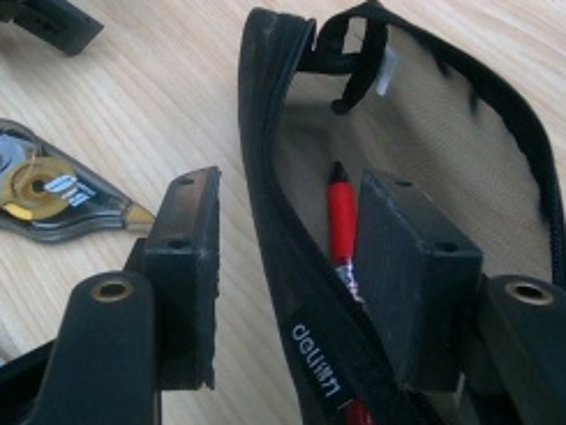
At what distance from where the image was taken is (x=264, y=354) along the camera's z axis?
18.9 cm

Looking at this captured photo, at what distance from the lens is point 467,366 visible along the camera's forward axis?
78mm

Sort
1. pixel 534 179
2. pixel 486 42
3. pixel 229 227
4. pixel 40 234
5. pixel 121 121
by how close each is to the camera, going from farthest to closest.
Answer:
pixel 486 42 > pixel 121 121 > pixel 229 227 > pixel 40 234 > pixel 534 179

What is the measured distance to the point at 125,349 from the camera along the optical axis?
0.197 feet

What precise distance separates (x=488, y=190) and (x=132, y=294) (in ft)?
0.717

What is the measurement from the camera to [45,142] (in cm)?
21.1

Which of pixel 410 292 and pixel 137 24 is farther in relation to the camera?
pixel 137 24

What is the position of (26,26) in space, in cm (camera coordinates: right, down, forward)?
(-12.8, -9.3, 23.5)

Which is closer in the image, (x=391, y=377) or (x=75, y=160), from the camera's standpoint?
(x=391, y=377)

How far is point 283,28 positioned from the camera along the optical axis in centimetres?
19.4

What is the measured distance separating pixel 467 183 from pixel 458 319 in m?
0.186

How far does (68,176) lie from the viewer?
202mm

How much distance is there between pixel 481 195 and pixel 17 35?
0.261 m

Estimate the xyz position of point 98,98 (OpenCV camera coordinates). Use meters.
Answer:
(-0.095, -0.059, 0.248)

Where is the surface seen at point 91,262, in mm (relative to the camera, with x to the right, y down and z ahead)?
(-78, 20, 198)

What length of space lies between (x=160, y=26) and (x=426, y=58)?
0.161 metres

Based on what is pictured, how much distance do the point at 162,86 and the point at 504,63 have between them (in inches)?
8.09

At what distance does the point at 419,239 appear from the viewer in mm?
81

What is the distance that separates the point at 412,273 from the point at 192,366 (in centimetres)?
3.8

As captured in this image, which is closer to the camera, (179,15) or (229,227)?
(229,227)

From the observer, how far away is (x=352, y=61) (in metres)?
0.239

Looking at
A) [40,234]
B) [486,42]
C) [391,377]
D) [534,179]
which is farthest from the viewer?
[486,42]

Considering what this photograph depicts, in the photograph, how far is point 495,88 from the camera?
17.3cm
